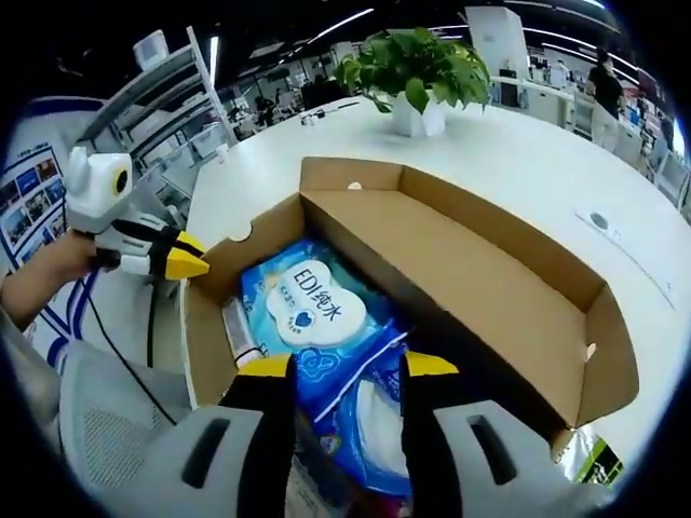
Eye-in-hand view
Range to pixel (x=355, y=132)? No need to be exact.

About 63 cm

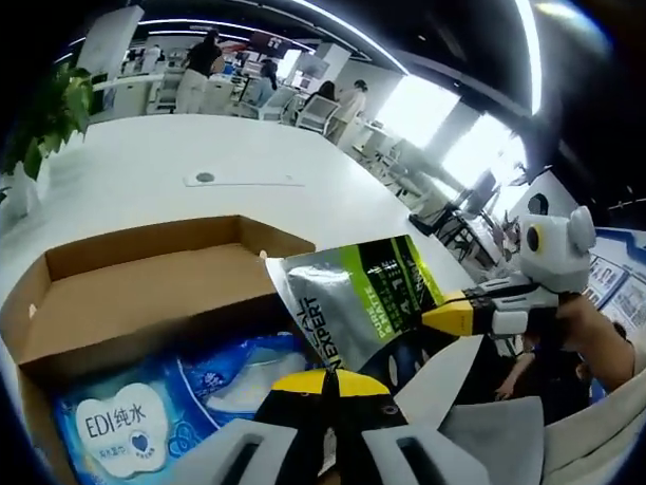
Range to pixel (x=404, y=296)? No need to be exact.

About 17 cm

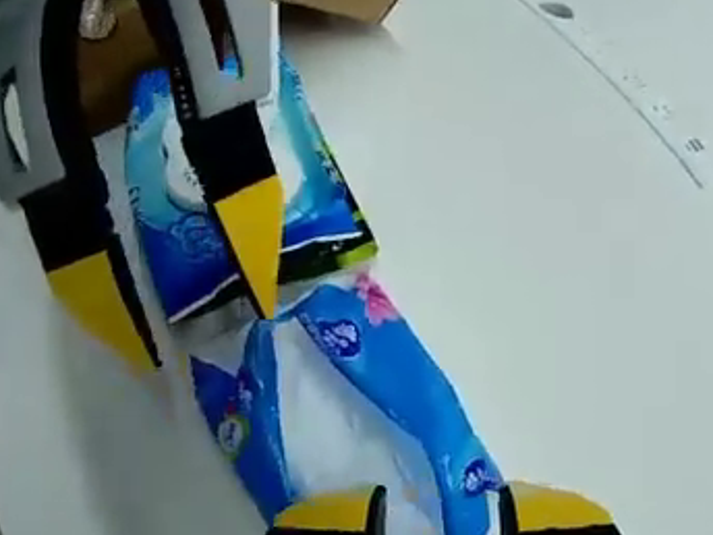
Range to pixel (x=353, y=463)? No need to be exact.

About 14 cm

